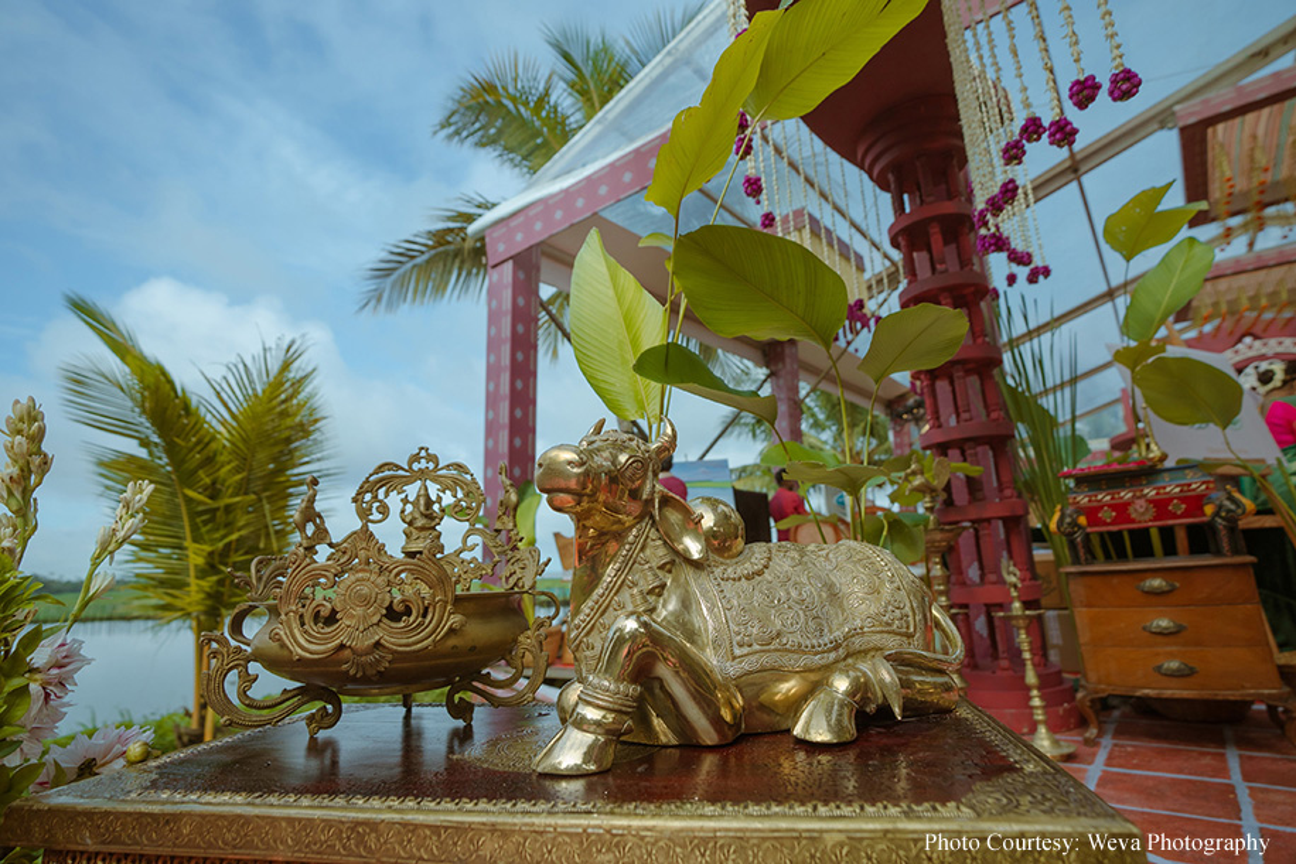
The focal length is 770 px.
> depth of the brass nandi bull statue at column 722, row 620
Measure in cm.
Depth: 84.1 cm.
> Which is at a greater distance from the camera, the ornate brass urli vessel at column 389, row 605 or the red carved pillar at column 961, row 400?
The red carved pillar lies farther out.
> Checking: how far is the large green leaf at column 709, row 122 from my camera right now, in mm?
Roughly 999 mm from the viewpoint.
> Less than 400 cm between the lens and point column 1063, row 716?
Yes.
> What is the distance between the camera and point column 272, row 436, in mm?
Roughly 3204 mm.
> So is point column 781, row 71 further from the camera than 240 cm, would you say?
No.
